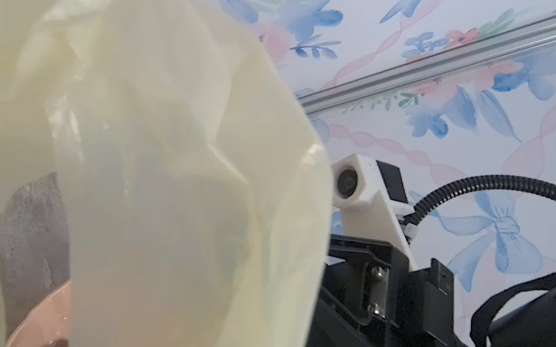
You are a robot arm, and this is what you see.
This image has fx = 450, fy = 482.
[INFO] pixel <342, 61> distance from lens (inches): 35
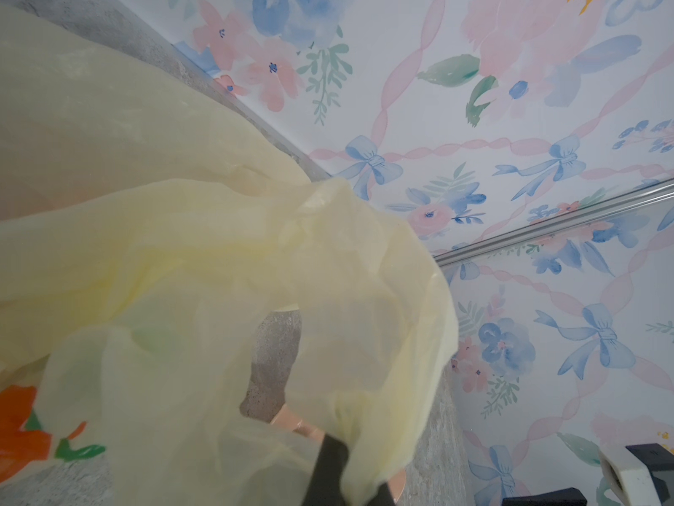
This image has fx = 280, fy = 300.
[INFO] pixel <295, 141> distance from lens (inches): 20
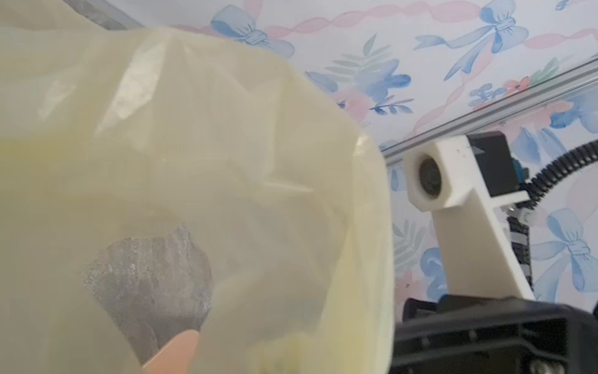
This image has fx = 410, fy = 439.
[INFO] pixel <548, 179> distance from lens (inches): 8
